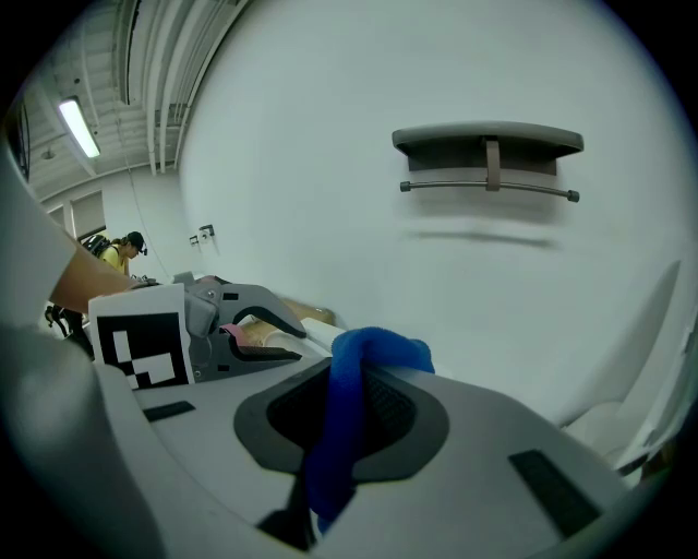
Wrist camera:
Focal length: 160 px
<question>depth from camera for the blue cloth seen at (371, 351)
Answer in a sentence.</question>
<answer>The depth is 10.3 cm.</answer>
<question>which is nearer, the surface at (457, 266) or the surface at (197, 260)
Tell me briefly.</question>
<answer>Going with the surface at (457, 266).</answer>
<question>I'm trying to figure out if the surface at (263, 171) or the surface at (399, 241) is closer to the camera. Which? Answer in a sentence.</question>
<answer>Pretty sure it's the surface at (399, 241).</answer>
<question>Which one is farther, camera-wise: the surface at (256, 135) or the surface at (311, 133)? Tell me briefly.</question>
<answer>Probably the surface at (256, 135).</answer>
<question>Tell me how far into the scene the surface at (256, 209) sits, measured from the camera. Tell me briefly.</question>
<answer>Somewhere near 63.8 cm.</answer>
